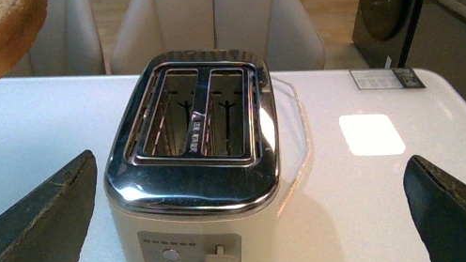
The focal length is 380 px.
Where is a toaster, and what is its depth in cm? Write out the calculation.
Position in the image: (195, 163)
Opposite edges: (104, 176), (281, 176)
Size in the image = 281 - 104 = 177 px
Real size ≈ 14.5 cm
Distance = focal length × real size / size in the image = 380 × 14.5 / 177 = 31.1 cm
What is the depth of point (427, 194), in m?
0.090
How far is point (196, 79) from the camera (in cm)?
43.1
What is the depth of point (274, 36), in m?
0.907
